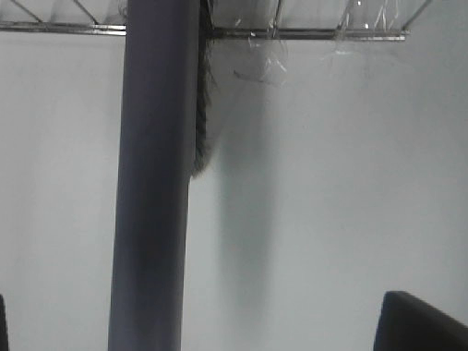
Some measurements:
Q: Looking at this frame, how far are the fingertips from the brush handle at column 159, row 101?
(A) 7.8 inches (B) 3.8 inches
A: (B) 3.8 inches
